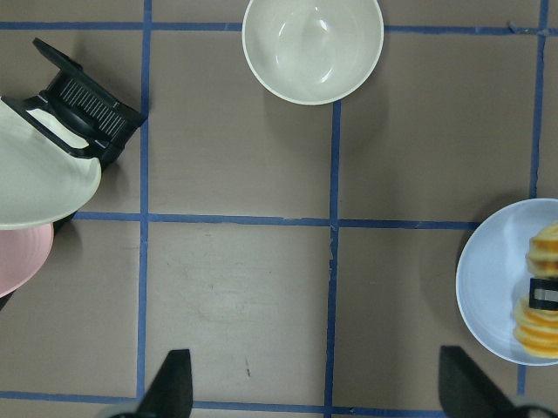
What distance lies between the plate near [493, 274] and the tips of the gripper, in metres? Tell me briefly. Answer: Approximately 0.423 m.
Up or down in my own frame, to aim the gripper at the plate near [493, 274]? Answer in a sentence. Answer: Shift down.
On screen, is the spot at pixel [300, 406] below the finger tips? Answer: Yes.
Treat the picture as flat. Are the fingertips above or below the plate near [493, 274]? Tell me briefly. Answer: The fingertips appear below the plate near [493, 274] in the picture.
